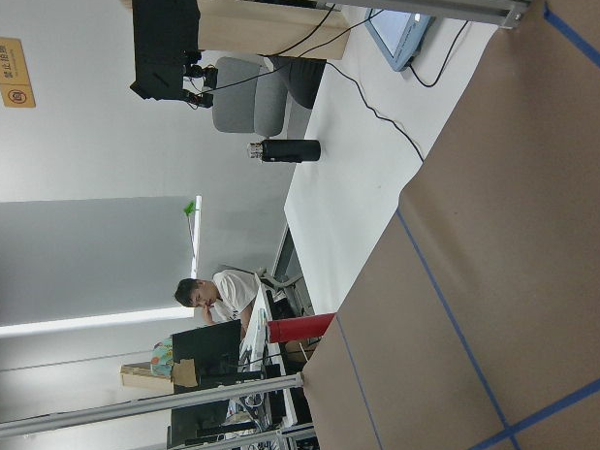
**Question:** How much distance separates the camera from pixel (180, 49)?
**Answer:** 112.2 cm

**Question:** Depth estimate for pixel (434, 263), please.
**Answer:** 72.9 cm

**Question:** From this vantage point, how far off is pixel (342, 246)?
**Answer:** 131.2 cm

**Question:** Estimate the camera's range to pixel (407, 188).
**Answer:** 78.4 cm

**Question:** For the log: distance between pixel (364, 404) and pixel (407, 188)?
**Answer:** 51.6 cm

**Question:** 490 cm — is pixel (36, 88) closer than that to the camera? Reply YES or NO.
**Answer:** YES

